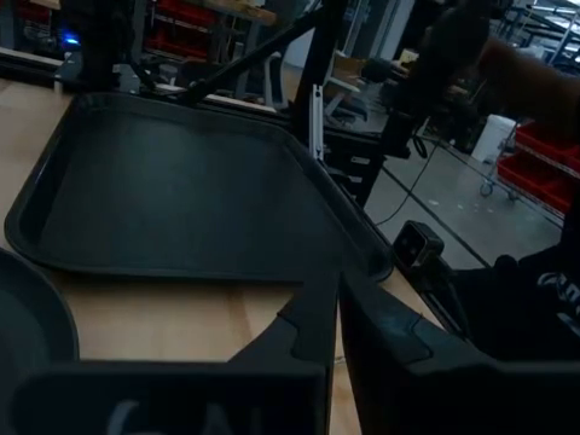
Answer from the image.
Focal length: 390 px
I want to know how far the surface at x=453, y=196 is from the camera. roughly 123.7 in
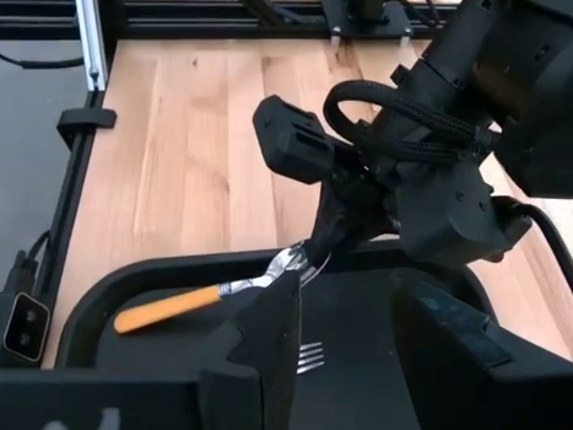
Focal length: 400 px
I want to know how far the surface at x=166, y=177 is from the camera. roughly 17.3 in
